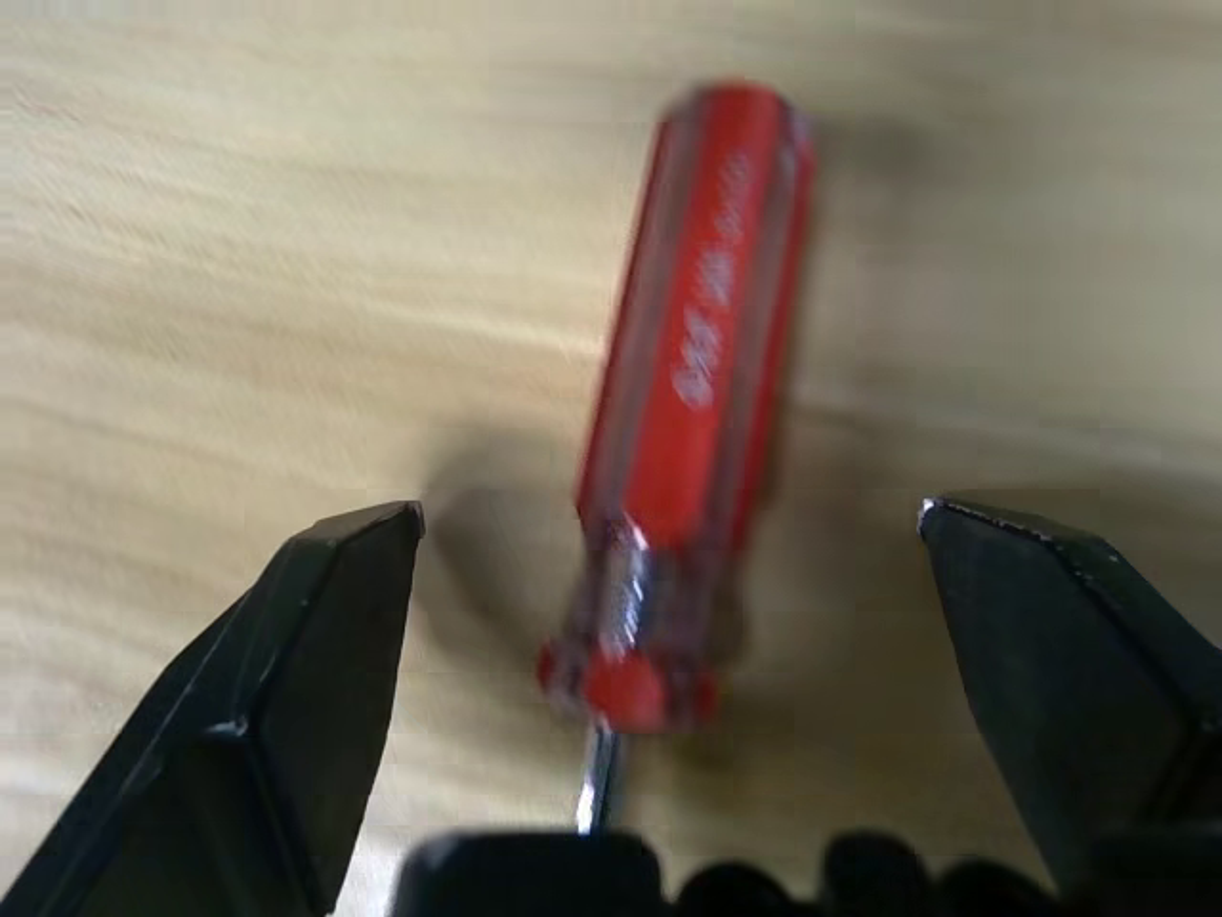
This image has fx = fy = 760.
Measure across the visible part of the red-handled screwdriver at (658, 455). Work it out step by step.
Real size ≈ 2.3 cm
Edge pixels: (589, 442), (759, 476)
Size in pixels = √((759 - 589)² + (476 - 442)²) = 173 px
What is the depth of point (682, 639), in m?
0.089
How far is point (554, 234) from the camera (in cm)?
11.8
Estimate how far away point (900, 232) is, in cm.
11.0
